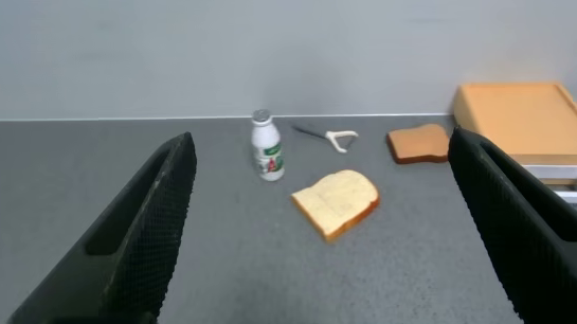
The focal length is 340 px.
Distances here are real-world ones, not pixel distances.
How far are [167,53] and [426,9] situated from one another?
0.52 m

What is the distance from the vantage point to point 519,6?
0.58m

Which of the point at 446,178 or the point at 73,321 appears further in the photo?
the point at 446,178

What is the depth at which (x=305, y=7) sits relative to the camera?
2.047ft

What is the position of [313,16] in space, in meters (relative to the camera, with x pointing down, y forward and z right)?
(-0.273, 0.633, 0.048)

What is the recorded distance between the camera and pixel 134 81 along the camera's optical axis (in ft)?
2.56

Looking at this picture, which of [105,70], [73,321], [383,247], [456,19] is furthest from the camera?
[105,70]

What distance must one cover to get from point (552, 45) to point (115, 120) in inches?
38.15

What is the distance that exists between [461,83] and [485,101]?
66 millimetres

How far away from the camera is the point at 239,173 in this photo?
2.267 feet

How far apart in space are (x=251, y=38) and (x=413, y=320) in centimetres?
56.4

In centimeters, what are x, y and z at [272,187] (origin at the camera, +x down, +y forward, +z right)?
(4.9, 65.4, -3.0)

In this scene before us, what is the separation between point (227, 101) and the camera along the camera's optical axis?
2.603ft

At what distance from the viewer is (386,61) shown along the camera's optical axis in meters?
0.68

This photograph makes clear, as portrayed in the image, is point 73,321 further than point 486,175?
No

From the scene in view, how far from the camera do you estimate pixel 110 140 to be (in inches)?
31.95

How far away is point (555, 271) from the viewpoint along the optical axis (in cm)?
7.0

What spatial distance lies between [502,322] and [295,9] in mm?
593

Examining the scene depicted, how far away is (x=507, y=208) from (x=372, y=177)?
0.57m

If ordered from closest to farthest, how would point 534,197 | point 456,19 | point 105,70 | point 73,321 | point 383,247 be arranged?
point 73,321 → point 534,197 → point 383,247 → point 456,19 → point 105,70

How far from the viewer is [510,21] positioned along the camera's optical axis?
0.60m

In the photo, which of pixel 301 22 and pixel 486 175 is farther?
pixel 301 22

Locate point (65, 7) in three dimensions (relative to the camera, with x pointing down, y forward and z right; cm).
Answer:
(-30.7, 67.8, -44.5)
